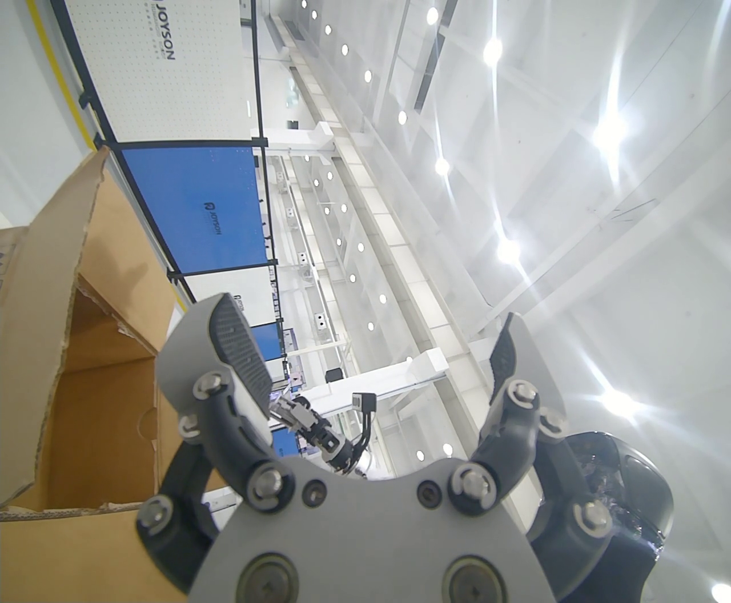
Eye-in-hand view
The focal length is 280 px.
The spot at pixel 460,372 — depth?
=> 5.29 metres
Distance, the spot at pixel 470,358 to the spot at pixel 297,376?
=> 4.05 metres
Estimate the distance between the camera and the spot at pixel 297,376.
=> 6.67 metres
